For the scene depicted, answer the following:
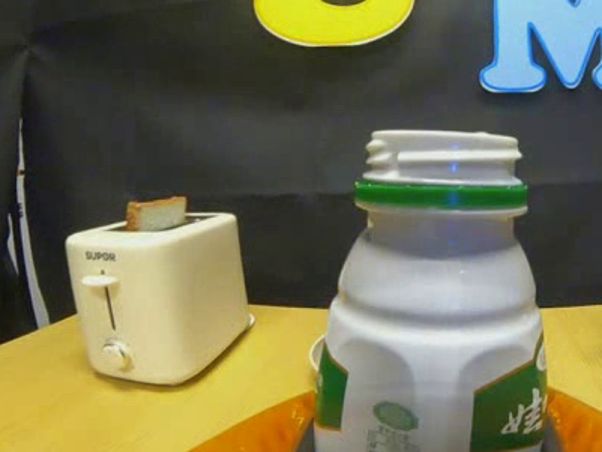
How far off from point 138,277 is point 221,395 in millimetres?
135

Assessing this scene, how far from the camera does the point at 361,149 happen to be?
2.511 ft

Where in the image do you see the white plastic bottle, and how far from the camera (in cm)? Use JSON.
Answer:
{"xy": [433, 416], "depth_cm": 9.2}

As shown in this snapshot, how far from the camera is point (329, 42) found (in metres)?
0.754

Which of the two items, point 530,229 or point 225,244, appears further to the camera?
point 530,229

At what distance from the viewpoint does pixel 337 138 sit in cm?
76.9

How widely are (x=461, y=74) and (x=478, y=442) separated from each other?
757 millimetres

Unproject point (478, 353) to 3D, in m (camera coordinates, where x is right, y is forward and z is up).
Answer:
(0.034, 0.091, -0.030)

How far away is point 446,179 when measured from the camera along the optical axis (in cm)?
9.7

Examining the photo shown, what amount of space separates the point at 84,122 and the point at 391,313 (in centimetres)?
85.4

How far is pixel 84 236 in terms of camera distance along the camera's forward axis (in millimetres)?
412

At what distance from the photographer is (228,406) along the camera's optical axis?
1.273 feet

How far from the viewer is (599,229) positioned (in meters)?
0.720

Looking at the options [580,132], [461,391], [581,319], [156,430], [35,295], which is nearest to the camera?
[461,391]

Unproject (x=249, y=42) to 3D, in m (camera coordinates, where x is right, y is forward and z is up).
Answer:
(-0.100, 0.766, 0.340)

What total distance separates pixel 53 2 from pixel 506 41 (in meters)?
0.873

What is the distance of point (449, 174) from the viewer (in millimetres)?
96

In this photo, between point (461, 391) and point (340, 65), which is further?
point (340, 65)
